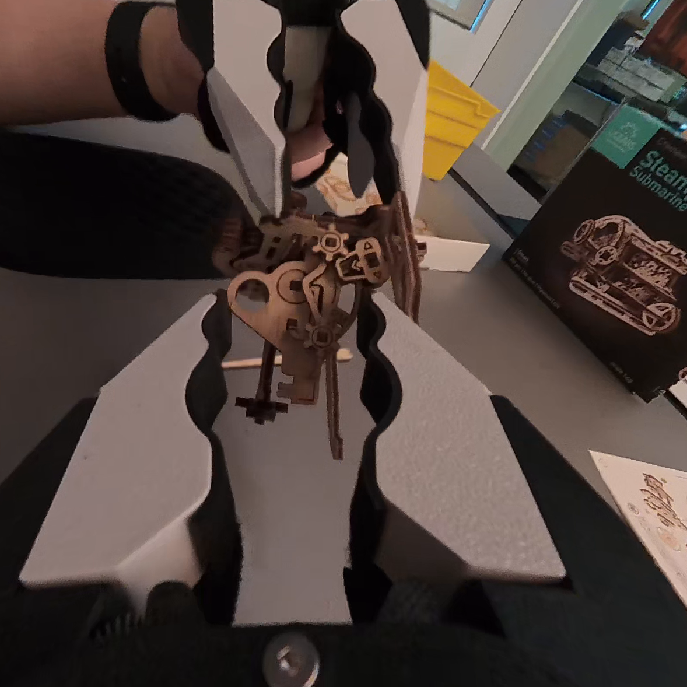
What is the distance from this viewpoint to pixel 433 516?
0.235ft

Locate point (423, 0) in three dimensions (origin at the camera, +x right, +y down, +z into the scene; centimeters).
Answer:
(3.1, -13.6, 18.7)

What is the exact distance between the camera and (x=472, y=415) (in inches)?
3.59

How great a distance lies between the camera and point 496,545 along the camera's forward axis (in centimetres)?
6.9

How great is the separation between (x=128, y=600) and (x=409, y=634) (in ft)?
0.123

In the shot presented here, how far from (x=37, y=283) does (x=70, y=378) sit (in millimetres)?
66

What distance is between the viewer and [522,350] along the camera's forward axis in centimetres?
41.4

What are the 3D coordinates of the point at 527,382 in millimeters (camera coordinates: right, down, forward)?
(140, 30, 381)

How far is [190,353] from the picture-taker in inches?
4.05

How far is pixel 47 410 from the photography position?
19.2 centimetres

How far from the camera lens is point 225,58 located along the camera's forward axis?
6.08 inches

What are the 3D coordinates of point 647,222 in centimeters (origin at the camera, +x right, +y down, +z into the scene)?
(25.5, -10.3, 42.3)

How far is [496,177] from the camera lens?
2.541ft

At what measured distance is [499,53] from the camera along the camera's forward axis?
323.8 cm
